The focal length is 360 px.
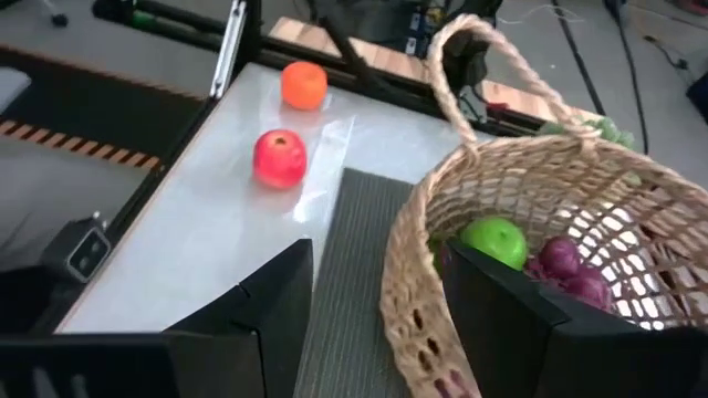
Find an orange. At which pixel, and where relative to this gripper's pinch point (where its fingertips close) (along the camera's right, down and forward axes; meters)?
[303,85], offset (-0.084, -0.198, 0.459)

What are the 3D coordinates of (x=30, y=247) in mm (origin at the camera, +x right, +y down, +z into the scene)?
(-498, 75, 554)

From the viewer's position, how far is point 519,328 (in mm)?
67

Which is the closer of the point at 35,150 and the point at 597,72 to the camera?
the point at 35,150

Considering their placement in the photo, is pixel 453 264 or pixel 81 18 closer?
pixel 453 264

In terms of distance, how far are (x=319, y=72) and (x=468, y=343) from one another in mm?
553

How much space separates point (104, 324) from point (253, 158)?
24.1 centimetres

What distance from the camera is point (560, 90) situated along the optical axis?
2844 mm

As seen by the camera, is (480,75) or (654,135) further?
(654,135)

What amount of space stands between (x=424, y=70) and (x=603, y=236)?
0.455m

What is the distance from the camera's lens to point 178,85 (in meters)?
1.792

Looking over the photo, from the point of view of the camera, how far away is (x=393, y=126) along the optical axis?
0.622 m

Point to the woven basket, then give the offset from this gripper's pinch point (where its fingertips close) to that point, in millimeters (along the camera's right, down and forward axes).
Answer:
(520, 188), offset (201, -32, 334)

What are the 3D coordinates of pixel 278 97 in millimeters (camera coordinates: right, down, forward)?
(-122, -172, 609)

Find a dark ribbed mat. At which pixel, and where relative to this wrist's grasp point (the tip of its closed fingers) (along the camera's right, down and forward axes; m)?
[352, 254], offset (-0.008, 0.051, 0.341)

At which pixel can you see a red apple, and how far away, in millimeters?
(280, 157), 449 millimeters

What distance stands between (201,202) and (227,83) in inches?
9.24

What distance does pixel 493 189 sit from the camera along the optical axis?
447 millimetres

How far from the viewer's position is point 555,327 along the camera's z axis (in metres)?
0.058

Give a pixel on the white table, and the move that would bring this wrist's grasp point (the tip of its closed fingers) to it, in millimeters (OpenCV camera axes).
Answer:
[194,227], offset (-199, 15, 323)

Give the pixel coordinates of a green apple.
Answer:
[493,240]

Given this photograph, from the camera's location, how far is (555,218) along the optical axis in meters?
0.467

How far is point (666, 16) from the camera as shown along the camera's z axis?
442.6cm
